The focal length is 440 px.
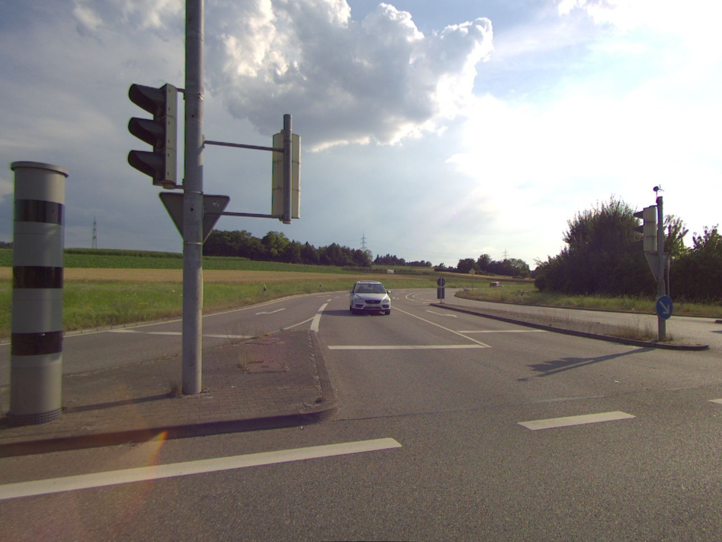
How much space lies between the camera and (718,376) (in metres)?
6.90

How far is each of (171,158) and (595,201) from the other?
4513 centimetres

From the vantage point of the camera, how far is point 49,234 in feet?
14.3

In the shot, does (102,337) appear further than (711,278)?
No

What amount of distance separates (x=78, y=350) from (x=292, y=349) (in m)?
4.15

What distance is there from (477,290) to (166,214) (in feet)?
137

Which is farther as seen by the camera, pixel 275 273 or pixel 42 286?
pixel 275 273

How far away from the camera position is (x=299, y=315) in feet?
55.2

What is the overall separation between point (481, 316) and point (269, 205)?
1377cm

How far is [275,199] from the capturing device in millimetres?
6047

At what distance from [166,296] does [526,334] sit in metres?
16.3

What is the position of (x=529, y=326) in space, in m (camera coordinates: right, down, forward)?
(5.45, 1.72, 14.22)

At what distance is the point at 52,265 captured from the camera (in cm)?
440

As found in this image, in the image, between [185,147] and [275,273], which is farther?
[275,273]

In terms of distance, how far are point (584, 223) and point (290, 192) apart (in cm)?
5063

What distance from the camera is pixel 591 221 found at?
43018mm

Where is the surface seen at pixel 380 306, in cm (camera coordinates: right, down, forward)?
(87, 154, 2014)

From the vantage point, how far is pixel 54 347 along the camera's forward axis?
4545mm

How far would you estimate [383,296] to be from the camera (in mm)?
20443

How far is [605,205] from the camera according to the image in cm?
4228

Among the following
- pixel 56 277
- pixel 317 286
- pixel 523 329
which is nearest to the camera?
pixel 56 277

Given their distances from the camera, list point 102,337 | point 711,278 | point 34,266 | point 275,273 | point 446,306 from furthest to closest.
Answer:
point 275,273
point 711,278
point 446,306
point 102,337
point 34,266

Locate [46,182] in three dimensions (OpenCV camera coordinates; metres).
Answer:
(-3.02, -0.82, 4.35)
